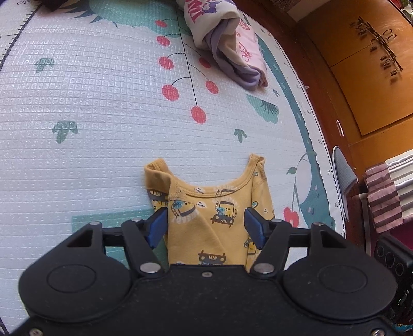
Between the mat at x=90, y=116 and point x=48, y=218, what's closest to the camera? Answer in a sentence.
In the depth comparison of the mat at x=90, y=116 and point x=48, y=218, the closer one is point x=48, y=218.

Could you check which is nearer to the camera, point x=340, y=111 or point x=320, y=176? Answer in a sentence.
Of point x=340, y=111 and point x=320, y=176, nearest the camera position is point x=320, y=176.

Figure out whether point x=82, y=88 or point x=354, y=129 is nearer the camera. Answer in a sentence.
In the comparison between point x=354, y=129 and point x=82, y=88, the closer to the camera is point x=82, y=88.

